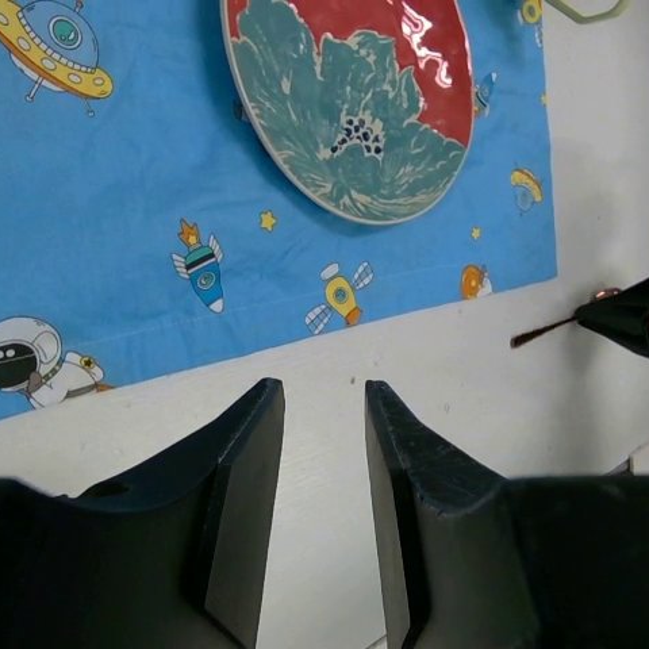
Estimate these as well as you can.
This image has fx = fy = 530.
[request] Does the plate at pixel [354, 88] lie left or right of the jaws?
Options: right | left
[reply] right
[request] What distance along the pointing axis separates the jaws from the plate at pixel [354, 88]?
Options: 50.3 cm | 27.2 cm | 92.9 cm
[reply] 27.2 cm
